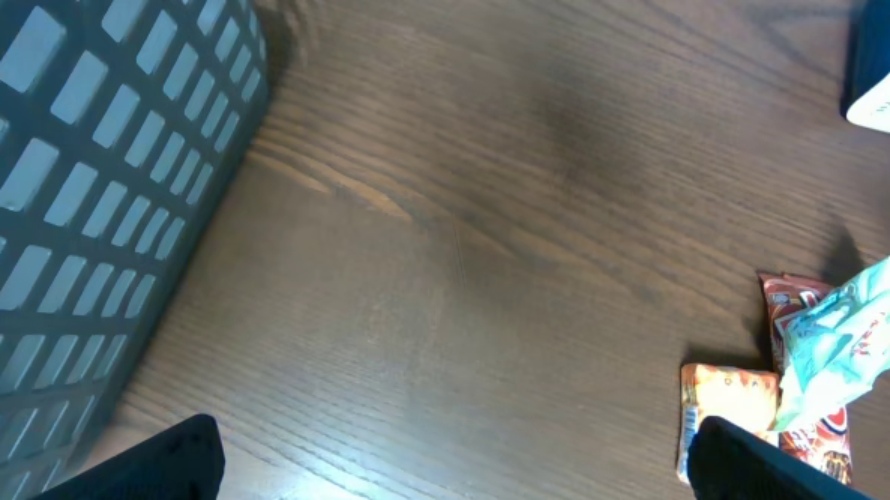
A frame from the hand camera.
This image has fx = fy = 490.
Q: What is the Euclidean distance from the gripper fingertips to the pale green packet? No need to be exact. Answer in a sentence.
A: The gap is 12 in.
